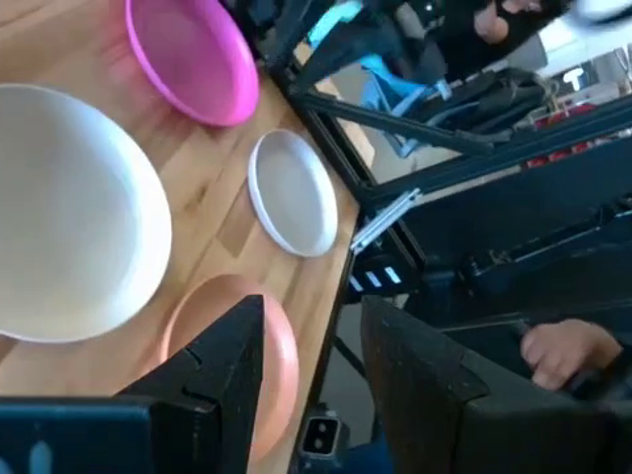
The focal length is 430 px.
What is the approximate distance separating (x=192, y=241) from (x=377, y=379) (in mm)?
382

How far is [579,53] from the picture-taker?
3.395 m

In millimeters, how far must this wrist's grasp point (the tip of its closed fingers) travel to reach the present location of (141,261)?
304

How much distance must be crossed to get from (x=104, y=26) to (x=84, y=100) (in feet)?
0.324

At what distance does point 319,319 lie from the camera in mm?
601

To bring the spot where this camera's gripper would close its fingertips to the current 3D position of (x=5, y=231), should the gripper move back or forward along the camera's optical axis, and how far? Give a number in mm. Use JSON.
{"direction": "forward", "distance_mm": 187}

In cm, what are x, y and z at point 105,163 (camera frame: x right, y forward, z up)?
(-19.4, 37.7, 6.7)

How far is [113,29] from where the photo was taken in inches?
17.08

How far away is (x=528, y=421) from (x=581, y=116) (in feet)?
2.269

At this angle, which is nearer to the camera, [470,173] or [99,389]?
[99,389]

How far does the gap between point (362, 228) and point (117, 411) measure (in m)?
0.760

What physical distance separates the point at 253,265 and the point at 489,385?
0.463 metres

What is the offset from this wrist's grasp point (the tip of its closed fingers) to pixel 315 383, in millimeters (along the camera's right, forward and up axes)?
(-3, 444, -171)

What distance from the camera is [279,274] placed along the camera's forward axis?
554 mm

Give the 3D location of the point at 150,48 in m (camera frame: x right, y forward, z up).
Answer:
(-0.187, 0.467, 0.214)

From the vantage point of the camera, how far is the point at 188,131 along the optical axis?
486mm

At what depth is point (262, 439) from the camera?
443 mm

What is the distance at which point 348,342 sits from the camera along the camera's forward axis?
0.638m

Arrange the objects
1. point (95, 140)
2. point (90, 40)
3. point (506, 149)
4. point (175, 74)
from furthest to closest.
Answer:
1. point (506, 149)
2. point (175, 74)
3. point (90, 40)
4. point (95, 140)

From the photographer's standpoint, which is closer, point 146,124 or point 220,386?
point 220,386

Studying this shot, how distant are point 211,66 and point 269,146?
131 mm

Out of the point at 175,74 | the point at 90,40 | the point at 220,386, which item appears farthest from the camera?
the point at 175,74

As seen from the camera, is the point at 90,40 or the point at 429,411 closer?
the point at 429,411

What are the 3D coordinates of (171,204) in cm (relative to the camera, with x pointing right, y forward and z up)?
(-15.2, 43.6, 3.4)

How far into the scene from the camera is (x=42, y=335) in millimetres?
288

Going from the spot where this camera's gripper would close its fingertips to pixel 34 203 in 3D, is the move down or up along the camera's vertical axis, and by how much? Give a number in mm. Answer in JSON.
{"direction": "up", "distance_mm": 47}

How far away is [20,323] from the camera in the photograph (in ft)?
0.934
